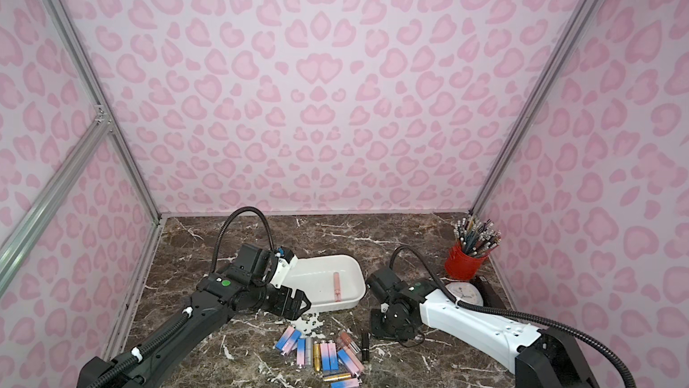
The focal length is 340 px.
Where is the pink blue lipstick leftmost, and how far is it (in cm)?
(290, 335), 92.0 cm
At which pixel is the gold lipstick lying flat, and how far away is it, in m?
(330, 378), 0.855 m
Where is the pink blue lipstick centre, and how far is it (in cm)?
(329, 353), 88.6 cm
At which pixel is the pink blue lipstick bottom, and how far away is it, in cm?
(350, 384), 83.8 cm
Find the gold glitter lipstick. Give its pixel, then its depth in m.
(316, 345), 0.909 m
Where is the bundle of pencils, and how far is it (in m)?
(480, 235), 0.924 m
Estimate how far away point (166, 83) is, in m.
0.92
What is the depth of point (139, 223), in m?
1.19
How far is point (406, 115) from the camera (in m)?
1.00
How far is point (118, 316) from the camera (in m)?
1.04
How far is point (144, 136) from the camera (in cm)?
103.3
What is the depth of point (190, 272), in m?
1.08
